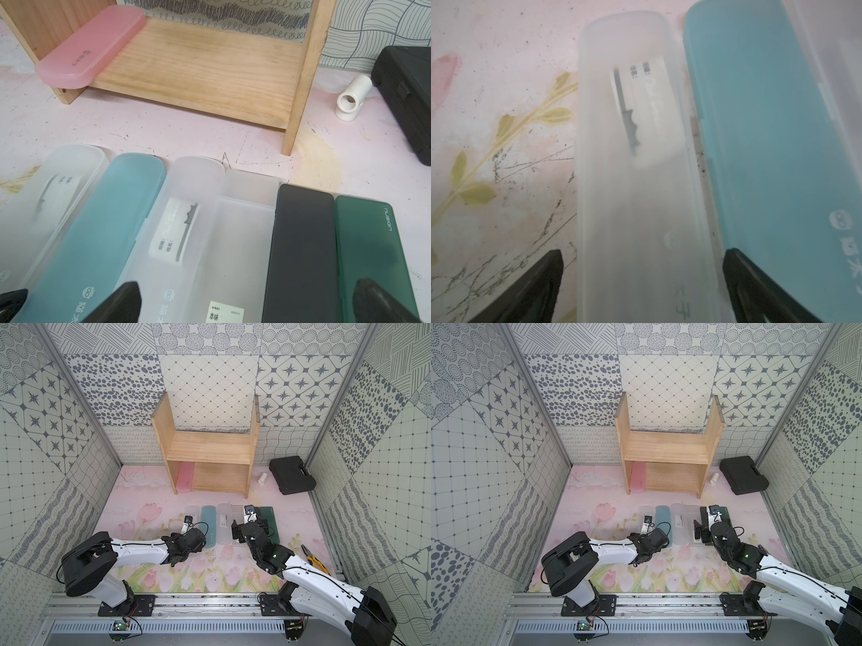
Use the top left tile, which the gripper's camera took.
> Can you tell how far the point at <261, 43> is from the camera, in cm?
The point at <261, 43> sits about 40.3 centimetres away.
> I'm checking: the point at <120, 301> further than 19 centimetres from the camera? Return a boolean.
False
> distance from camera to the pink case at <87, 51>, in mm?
Around 364 millimetres.
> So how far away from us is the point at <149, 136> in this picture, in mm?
That's 380 millimetres.
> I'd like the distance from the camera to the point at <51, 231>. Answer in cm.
Close to 30.0 centimetres.
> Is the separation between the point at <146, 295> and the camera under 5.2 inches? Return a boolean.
False
